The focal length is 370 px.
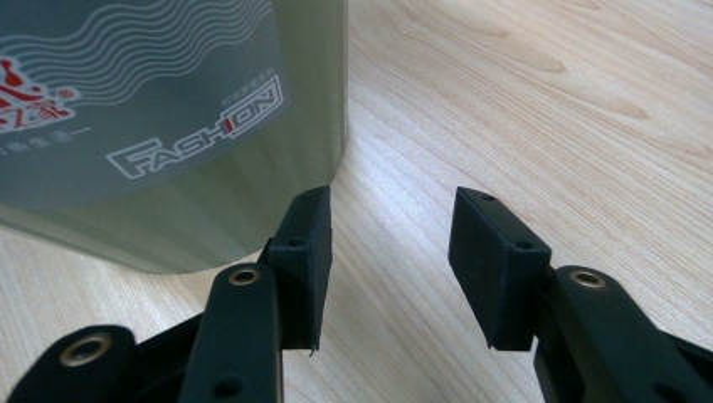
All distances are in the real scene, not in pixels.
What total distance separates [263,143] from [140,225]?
0.047 m

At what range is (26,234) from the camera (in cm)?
10.9

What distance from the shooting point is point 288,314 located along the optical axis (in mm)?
78

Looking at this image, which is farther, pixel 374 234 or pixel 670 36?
pixel 670 36

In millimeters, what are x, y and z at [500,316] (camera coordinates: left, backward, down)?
(-31, -78, 25)

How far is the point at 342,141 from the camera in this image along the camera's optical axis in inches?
7.19

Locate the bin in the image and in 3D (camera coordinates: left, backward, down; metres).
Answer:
[170,109], at (0.042, -0.083, -0.021)

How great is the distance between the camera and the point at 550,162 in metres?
0.185

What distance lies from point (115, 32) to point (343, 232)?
125 mm

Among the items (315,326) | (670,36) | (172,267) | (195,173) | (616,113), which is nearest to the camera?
(315,326)

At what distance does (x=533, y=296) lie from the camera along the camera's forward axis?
0.076m

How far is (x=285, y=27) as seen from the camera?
0.091m

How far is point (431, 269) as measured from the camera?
0.534 feet

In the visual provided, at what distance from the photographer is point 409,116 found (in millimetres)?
206

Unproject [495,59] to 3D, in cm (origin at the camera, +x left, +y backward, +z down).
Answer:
(-8.5, -22.2, -8.7)

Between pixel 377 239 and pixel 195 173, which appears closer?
pixel 195 173

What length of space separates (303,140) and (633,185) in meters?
0.160

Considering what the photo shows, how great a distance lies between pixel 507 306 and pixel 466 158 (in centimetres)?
12.4
